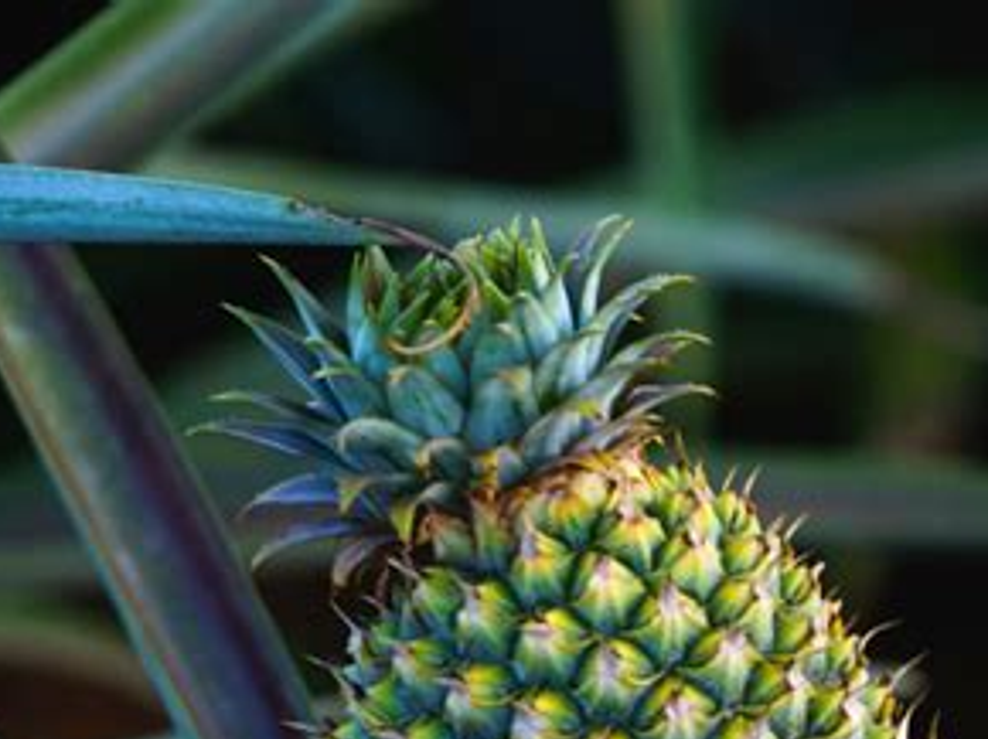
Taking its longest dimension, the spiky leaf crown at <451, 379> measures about 8.5 cm.
